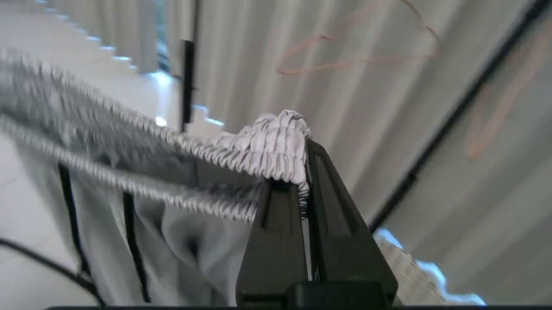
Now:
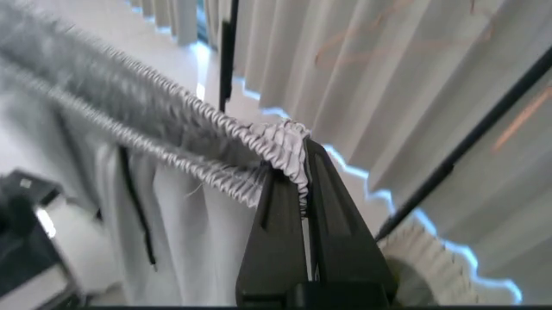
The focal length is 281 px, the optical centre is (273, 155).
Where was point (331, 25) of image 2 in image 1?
[291, 52]
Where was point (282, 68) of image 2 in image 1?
[245, 95]
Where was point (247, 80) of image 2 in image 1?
[209, 109]
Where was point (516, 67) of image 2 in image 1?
[459, 88]
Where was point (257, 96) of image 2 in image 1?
[220, 124]
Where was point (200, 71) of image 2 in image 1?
[161, 101]
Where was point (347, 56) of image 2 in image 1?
[307, 81]
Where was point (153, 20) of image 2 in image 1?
[111, 49]
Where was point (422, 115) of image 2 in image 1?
[381, 135]
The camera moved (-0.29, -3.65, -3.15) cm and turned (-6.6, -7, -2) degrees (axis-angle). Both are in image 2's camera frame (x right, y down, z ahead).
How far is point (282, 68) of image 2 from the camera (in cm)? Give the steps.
In image 1: (245, 95)
Lens distortion: small
Without the rotation = (245, 95) rotated by (6.6, 7, 2) degrees = (282, 60)
Disparity in y = 60 − 68 = -8 px, too small to triangulate
Depth by eye ≈ 160.0 cm
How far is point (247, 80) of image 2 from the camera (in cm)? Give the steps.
In image 1: (209, 109)
Lens distortion: small
Without the rotation = (209, 109) rotated by (6.6, 7, 2) degrees = (245, 75)
Disparity in y = 75 − 80 = -5 px, too small to triangulate
Depth by eye ≈ 188.3 cm
